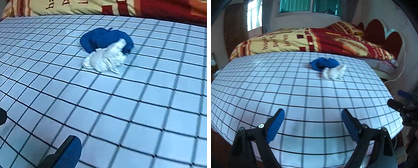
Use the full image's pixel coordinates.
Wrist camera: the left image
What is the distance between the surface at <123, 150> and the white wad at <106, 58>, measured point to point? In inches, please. I get 6.1 in.
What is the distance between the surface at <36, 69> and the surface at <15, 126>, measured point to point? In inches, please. I get 6.0 in.
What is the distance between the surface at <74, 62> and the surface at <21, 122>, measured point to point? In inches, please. I get 6.6 in.
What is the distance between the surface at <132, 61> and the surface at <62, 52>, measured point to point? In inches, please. I get 7.1 in.
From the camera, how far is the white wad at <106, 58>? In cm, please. It's 28.7 cm away.
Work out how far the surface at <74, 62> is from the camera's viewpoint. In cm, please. That's 36.0 cm.
